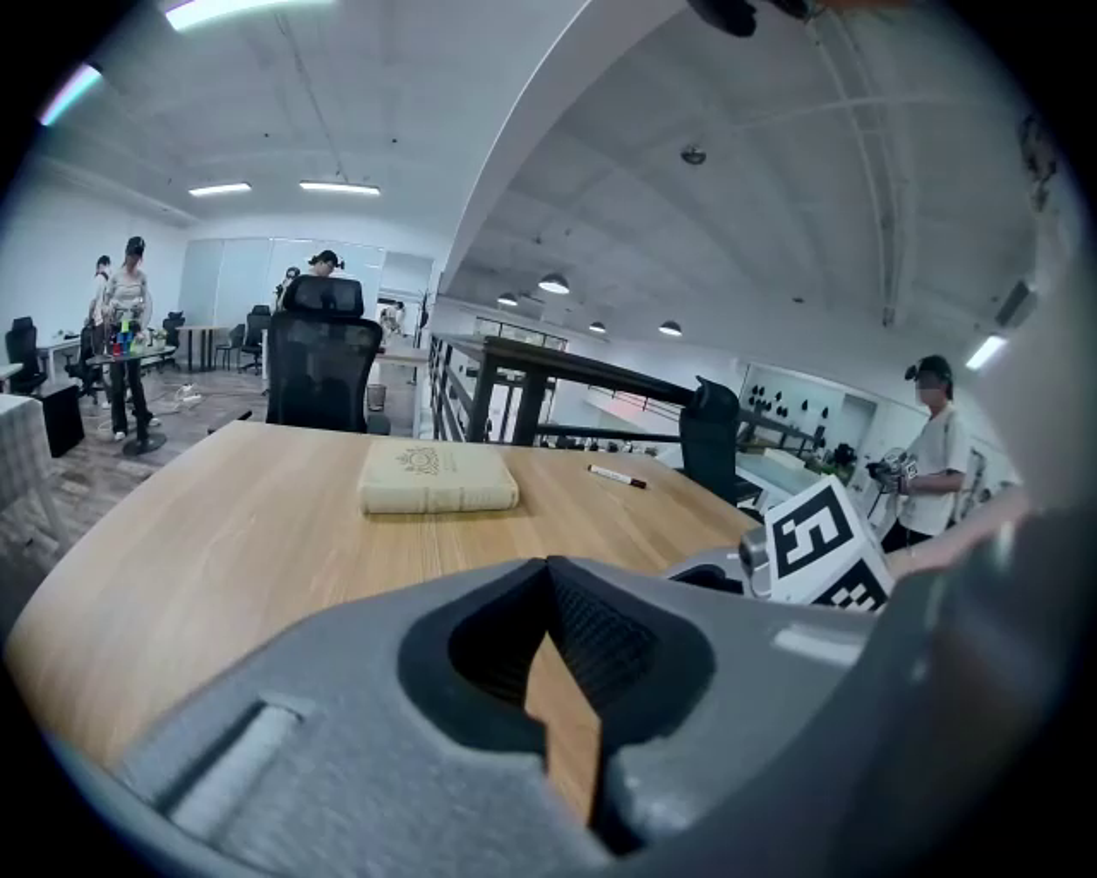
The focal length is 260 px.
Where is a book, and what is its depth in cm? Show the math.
Location: (436, 479)
Edges: (360, 476), (513, 476)
Span in pixels = 513 - 360 = 153 px
Physical span ≈ 22.4 cm
Distance from the camera = focal length * physical span / span in pixels = 260 * 22.4 / 153 = 38.1 cm
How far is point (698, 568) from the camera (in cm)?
19.6
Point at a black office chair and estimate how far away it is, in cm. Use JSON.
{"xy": [323, 359], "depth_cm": 87.3}
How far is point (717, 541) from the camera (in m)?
0.422
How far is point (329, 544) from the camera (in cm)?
22.8
